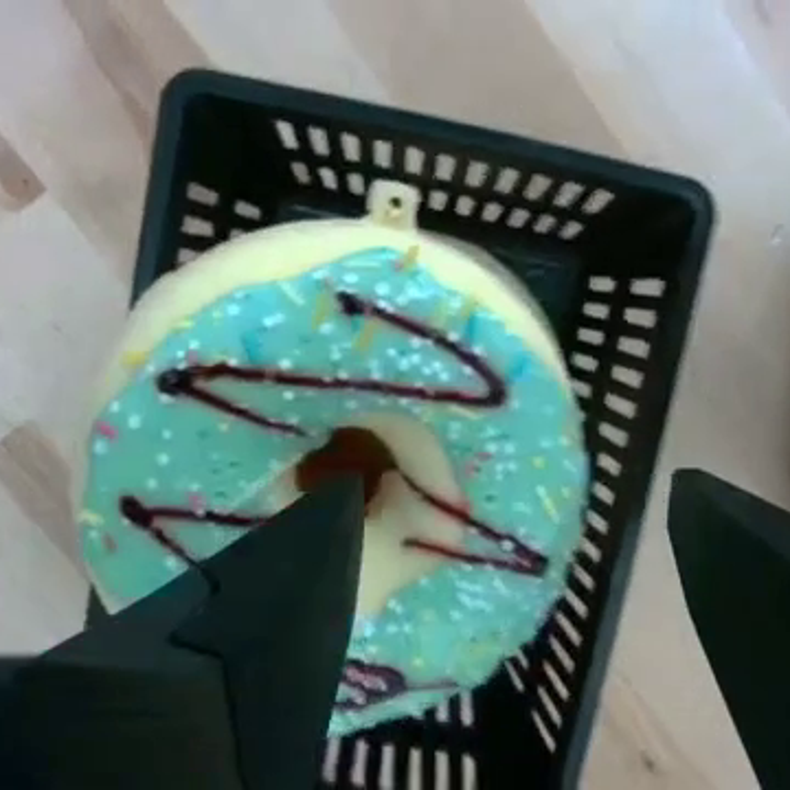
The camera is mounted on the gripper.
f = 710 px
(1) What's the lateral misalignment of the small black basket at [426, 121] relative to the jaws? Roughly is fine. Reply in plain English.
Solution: 2 centimetres left, approximately.
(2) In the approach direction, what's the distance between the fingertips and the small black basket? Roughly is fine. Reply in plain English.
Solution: 6 centimetres.
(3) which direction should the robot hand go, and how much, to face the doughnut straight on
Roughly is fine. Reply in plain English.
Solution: Adjust 3 centimetres left and 1 centimetre up.
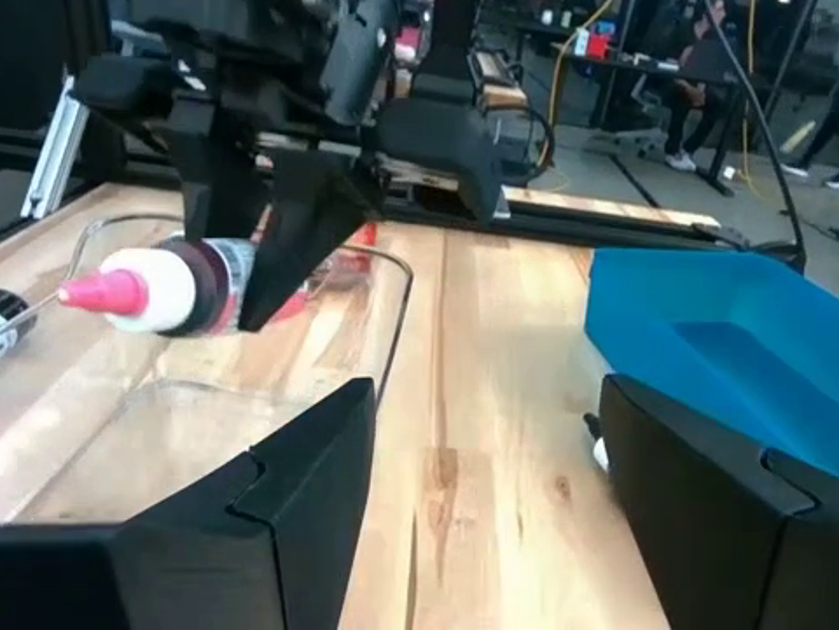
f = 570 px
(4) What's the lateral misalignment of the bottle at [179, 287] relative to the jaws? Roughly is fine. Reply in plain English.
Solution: 10 centimetres left, approximately.
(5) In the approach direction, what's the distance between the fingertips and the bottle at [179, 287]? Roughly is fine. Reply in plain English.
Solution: 8 centimetres.
